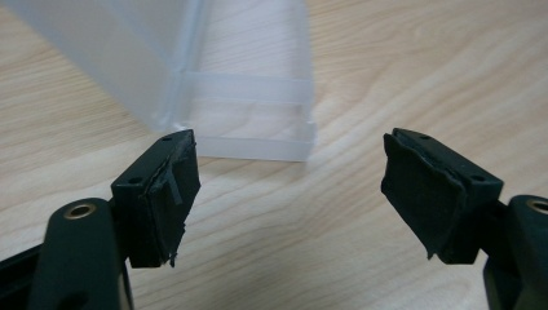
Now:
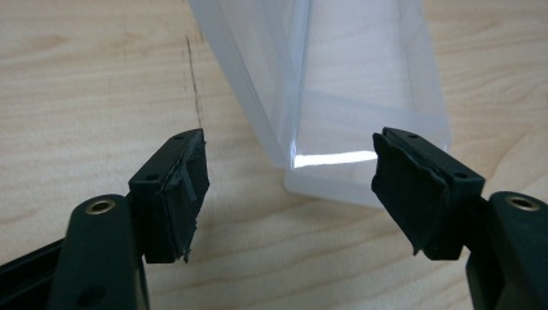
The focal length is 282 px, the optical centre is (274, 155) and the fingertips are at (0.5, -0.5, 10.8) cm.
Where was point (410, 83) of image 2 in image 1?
[292, 43]
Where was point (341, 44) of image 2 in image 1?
[235, 20]
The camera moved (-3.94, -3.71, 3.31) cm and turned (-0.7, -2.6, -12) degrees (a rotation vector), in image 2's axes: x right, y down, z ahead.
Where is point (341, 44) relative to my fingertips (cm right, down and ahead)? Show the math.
Same point in image 1: (235, 20)
Lens distortion: small
Corrected for the turn = (235, 20) rotated by (0.7, 2.6, 12) degrees = (277, 12)
Shift in x = 277 − 341 = -64 px
Pixels from centre = 277 − 274 = 3 px
Depth = (focal length × move right − pixels from centre × move ahead) ÷ shift = (282 × (-3.94) − 3 × 3.31) ÷ (-64) = (-1111.08 − 9.93) ÷ (-64) = -1121.01 ÷ (-64) = 17.5 cm
Right of the camera = (x − centre x) × depth ÷ focal length = (341 − 274) × 17.5 ÷ 282 = 4.2 cm
Down from the camera = (y − centre y) × depth ÷ focal length = (44 − 155) × 17.5 ÷ 282 = -6.9 cm
Offset = (right, down, depth) − fingertips = (4.2, -6.9, 17.5) − (0.5, -0.5, 10.8) = (3.7, -6.4, 6.7) cm
Between the fingers? no
